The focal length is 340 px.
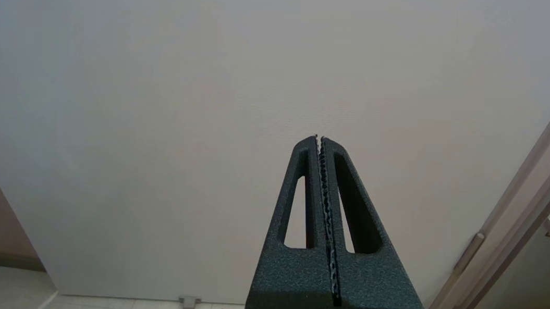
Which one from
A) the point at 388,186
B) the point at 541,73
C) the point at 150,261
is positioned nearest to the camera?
the point at 541,73

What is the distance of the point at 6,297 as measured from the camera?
811mm

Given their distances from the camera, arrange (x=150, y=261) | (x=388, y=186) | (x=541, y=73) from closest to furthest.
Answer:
(x=541, y=73)
(x=388, y=186)
(x=150, y=261)

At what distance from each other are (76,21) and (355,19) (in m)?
0.354

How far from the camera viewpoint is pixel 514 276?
2.102ft

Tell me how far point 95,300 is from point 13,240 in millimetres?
281

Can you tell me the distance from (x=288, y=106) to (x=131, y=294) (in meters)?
0.635

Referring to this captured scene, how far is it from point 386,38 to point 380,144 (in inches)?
6.37

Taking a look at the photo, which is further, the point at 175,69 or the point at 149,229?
the point at 149,229

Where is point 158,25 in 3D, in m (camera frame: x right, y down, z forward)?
(-0.148, -0.163, 0.428)

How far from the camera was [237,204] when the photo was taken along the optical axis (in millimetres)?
602

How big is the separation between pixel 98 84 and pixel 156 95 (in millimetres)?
82

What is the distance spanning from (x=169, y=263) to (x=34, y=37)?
0.484 meters

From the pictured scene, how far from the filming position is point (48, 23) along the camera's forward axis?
0.433 m

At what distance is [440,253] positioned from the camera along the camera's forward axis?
0.660 m

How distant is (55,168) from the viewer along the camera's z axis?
57.0 centimetres

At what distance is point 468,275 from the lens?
26.44 inches

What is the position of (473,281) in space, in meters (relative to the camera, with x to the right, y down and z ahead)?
(0.429, 0.275, 0.683)

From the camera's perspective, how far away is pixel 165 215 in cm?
62.7

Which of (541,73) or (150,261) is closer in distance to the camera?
(541,73)

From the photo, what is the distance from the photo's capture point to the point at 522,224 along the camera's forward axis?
0.572m

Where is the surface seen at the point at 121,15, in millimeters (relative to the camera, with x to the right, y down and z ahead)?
(-194, -175, 423)
